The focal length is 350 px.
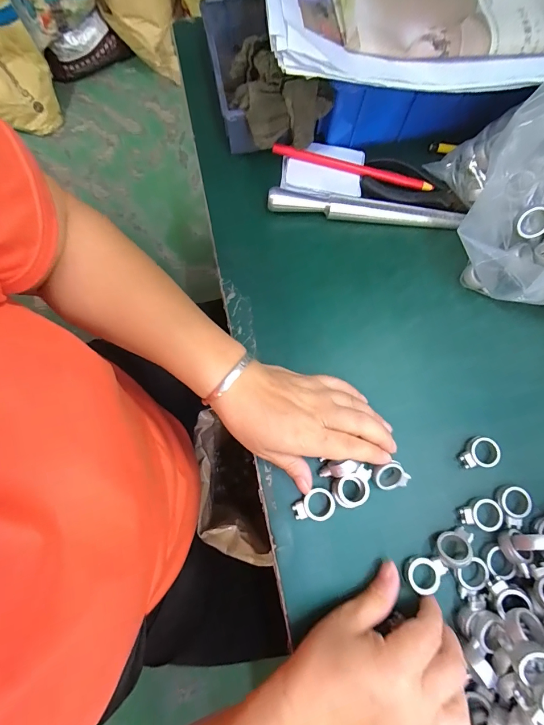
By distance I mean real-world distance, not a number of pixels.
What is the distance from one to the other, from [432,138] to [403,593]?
441 mm

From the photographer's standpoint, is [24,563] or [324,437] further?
[324,437]

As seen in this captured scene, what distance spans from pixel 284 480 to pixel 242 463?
53.2 centimetres

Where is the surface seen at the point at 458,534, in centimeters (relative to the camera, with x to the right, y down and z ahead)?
(15.6, 14.3, 28.9)

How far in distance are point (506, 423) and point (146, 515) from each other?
1.061 ft

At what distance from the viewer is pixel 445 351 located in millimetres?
334

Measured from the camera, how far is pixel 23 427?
0.169 meters

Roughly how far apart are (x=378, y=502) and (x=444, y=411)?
10.4cm

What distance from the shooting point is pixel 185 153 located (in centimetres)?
126.3

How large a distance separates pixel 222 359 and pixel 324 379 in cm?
9.1

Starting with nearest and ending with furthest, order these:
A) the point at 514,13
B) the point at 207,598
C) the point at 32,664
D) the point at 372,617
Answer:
the point at 32,664 < the point at 372,617 < the point at 514,13 < the point at 207,598

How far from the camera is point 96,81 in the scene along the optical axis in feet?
4.595

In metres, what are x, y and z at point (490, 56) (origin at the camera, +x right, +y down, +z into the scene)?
(0.179, -0.251, 0.284)

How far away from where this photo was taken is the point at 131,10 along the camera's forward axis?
118.8 cm

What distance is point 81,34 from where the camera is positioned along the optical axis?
1.255 m

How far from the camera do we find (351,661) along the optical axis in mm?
228

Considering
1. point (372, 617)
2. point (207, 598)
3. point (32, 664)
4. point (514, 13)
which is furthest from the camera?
point (207, 598)

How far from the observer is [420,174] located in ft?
1.163

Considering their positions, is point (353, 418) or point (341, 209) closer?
point (353, 418)

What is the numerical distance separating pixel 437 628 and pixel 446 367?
0.208m

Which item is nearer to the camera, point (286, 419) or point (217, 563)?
point (286, 419)

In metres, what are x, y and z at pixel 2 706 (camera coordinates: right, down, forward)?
(-0.105, 0.134, 0.135)

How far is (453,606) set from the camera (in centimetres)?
28.4
